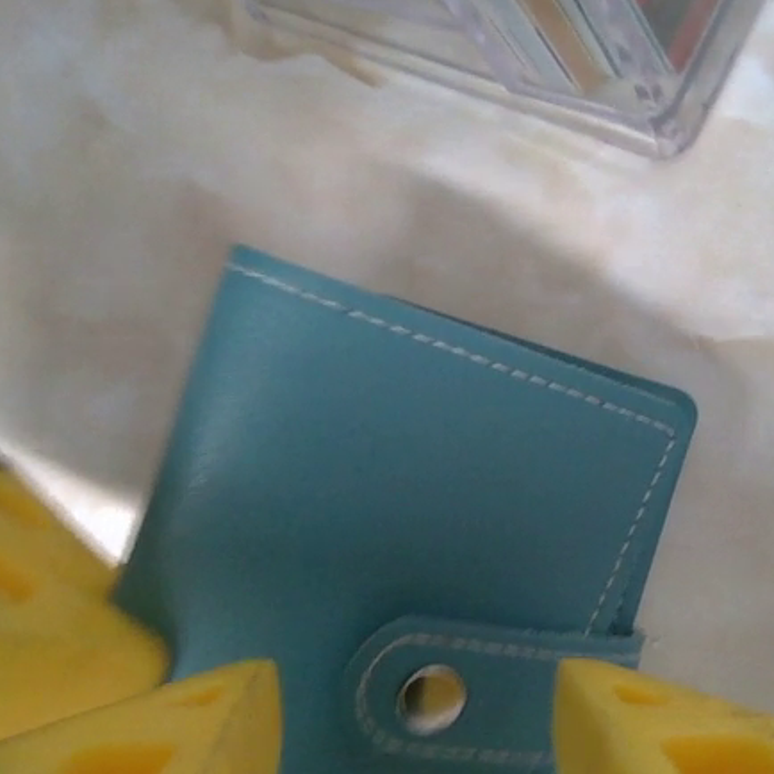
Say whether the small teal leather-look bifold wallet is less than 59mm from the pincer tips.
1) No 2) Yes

2

